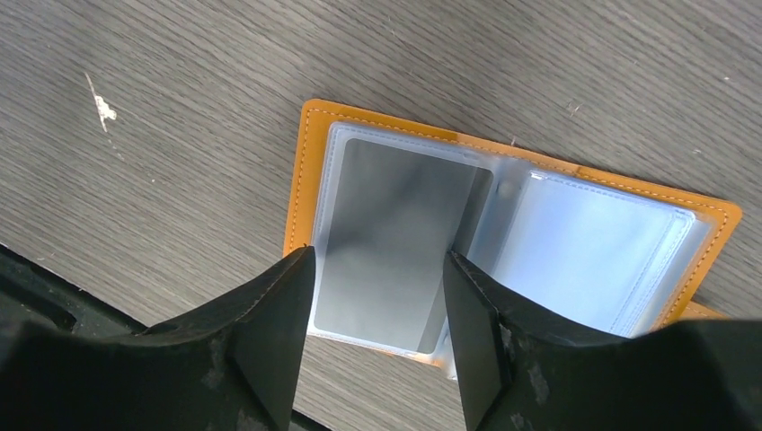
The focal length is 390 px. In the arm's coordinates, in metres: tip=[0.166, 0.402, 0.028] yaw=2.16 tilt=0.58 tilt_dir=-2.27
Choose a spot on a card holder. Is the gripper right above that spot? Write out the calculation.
Card holder: pixel (598, 244)
Going straight down, the gripper lands at: (378, 254)
Error right in the picture ≈ 0.080 m
Error up in the picture ≈ 0.010 m
Picture right, in the arm's axes = (cos(yaw), sin(yaw)) = (cos(2.16), sin(2.16)) = (-0.556, 0.831)
Picture up, in the arm's axes = (-sin(yaw), cos(yaw)) = (-0.831, -0.556)
Move = error right × picture right + error up × picture up = 0.080 × (-0.556, 0.831) + 0.010 × (-0.831, -0.556) = (-0.053, 0.061) m
New position = tip + move = (0.166, 0.402) + (-0.053, 0.061) = (0.113, 0.463) m
Length of the move = √((-0.053)² + 0.061²) = 0.081 m
Lined up (within 0.02 m)? 0.081 ≥ 0.02, so no
